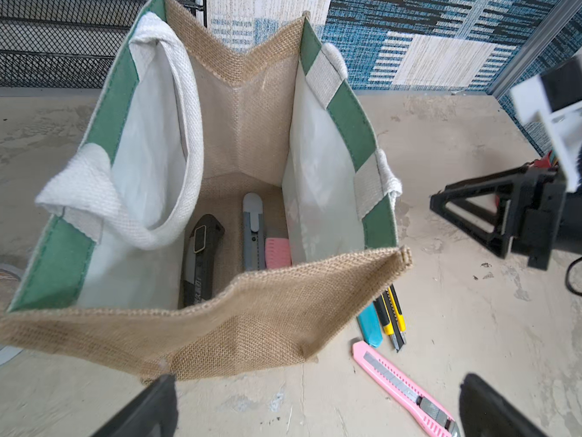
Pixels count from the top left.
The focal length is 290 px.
Looking at this photo, what's the depth of pixel (436, 44)? Use centimetres.
Answer:
60.3 cm
Work out which of pixel (546, 298) and pixel (230, 354) is closer to the camera.
Answer:
Pixel (230, 354)
depth from camera for pixel (471, 31)
Use centimetres.
Answer:
59.6 cm
Pixel (511, 56) — depth? Use centimetres.
Answer:
67.2 cm
